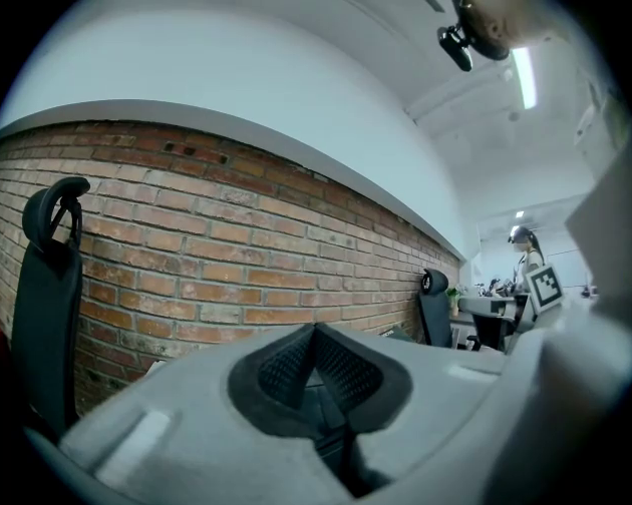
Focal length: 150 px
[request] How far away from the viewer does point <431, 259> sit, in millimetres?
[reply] 1136 mm
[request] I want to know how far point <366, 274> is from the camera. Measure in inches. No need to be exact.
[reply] 26 in
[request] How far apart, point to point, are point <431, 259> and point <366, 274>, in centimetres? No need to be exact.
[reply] 91 cm
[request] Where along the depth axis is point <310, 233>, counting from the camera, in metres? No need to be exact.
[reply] 0.53 m
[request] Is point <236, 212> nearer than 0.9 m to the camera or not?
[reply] yep
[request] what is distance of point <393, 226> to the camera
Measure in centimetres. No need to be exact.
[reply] 83 cm
